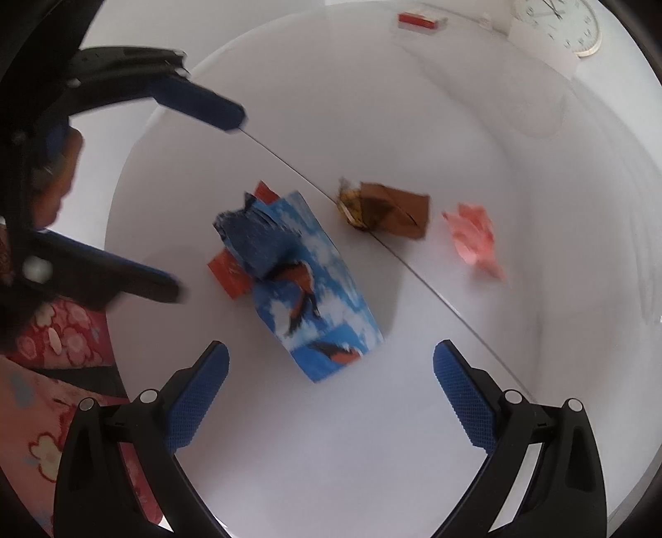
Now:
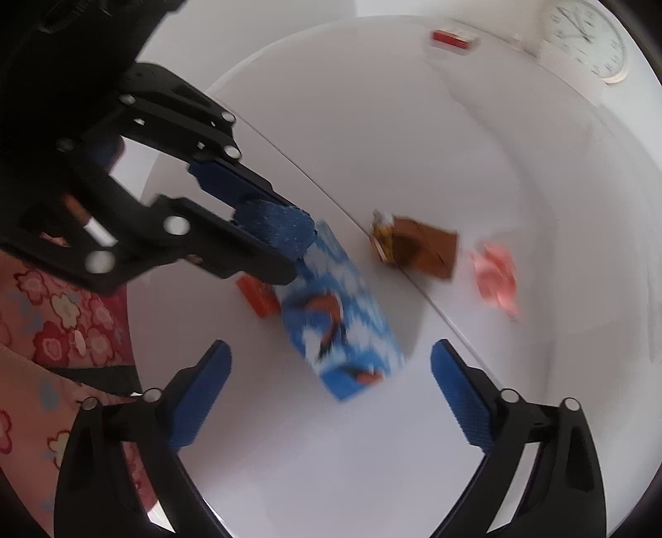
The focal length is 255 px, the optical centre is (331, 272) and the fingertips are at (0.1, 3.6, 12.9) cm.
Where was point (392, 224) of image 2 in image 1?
[358, 188]
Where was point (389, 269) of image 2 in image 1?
[359, 234]
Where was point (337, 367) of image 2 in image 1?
[309, 344]
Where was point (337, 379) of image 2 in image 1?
[311, 357]
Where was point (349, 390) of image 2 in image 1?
[325, 370]
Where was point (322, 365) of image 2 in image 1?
[292, 342]
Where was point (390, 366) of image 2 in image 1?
[367, 342]
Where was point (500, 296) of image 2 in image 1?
[478, 253]
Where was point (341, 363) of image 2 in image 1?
[313, 339]
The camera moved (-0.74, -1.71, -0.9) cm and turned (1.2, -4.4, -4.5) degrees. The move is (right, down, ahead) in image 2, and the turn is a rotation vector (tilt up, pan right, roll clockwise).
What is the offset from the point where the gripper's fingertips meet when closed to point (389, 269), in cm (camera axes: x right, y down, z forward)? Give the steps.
In image 1: (359, 234)
Lens distortion: small
Without the rotation = (359, 234) rotated by (-1.2, 4.4, 4.5) degrees = (382, 242)
Parallax in y = 242 - 269 = -27 px
Pixels from centre = 242 - 272 = -30 px
Depth = (focal length * move down - pixels from centre * move ahead) / parallax = (255 * (-1.71) - (-30) * (-0.9)) / (-27) = (-436.05 - 27) / (-27) = -463.05 / (-27) = 17.2 cm
Right of the camera = (x - centre x) * depth / focal length = (389 - 331) * 17.2 / 255 = 3.9 cm
Down from the camera = (y - centre y) * depth / focal length = (269 - 272) * 17.2 / 255 = -0.2 cm
Offset = (right, down, depth) - fingertips = (3.9, -0.2, 17.2) - (0.1, 3.6, 12.9) = (3.8, -3.8, 4.3) cm
Would the fingertips close on that exact spot? no
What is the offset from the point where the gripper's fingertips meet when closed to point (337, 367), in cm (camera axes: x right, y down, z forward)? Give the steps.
In image 1: (309, 344)
Lens distortion: too large to triangulate
Depth: about 13.2 cm
Right of the camera: about 0.3 cm
Down from the camera: about 5.2 cm
Offset = (right, down, depth) - fingertips = (0.3, 5.2, 13.2) - (0.1, 3.6, 12.9) = (0.2, 1.6, 0.3) cm
Would the fingertips close on that exact spot? maybe
